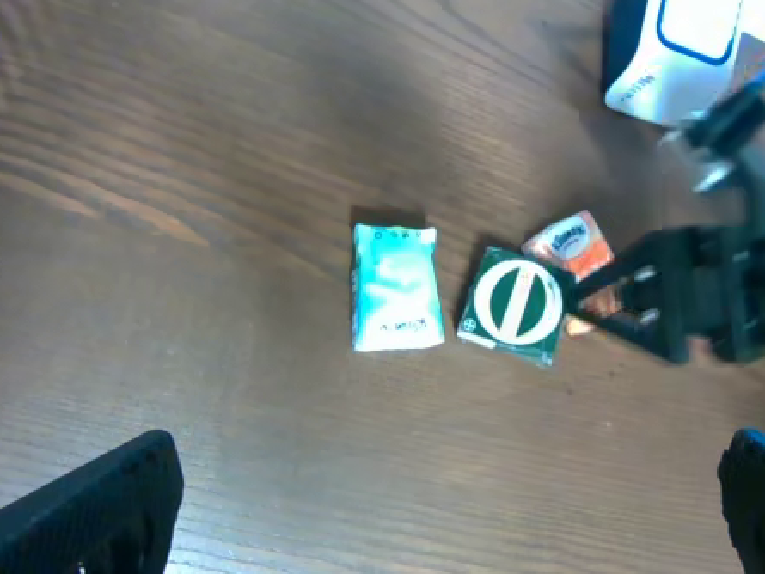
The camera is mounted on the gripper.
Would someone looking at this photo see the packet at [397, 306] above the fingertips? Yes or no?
yes
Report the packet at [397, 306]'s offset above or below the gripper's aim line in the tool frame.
down by 10 cm
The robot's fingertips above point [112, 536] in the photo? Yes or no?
yes
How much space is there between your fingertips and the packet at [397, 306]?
24 cm
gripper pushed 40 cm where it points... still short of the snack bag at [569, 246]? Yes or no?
no
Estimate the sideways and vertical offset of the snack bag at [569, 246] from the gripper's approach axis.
right by 9 cm, down by 9 cm
